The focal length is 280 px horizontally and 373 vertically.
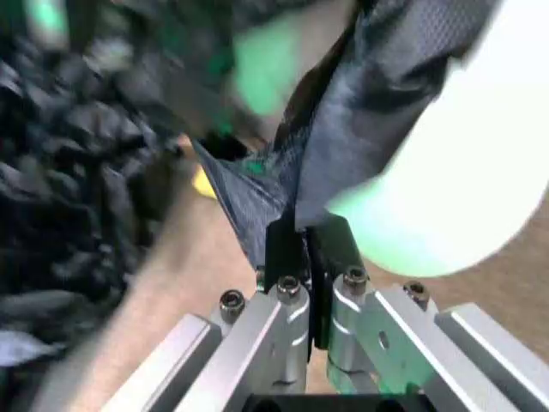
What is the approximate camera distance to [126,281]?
0.669 metres

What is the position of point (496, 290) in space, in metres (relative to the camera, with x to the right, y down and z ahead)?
(0.251, 0.068, 0.304)

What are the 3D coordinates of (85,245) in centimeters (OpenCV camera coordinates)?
(-47.1, 6.9, 69.7)

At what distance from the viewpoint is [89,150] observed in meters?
0.718

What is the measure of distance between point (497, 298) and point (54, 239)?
873 mm

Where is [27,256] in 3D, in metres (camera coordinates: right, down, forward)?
(-0.589, 0.086, 0.662)

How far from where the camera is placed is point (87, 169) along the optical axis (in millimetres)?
713

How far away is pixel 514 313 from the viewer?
28.6 centimetres

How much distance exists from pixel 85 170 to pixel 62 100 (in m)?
0.148

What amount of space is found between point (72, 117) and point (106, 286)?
34.6 cm

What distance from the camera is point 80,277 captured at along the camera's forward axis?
0.666 metres

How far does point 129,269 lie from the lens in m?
0.674

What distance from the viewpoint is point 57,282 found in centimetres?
66.1

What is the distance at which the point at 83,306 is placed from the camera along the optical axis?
64.4 cm

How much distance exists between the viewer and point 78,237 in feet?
2.299
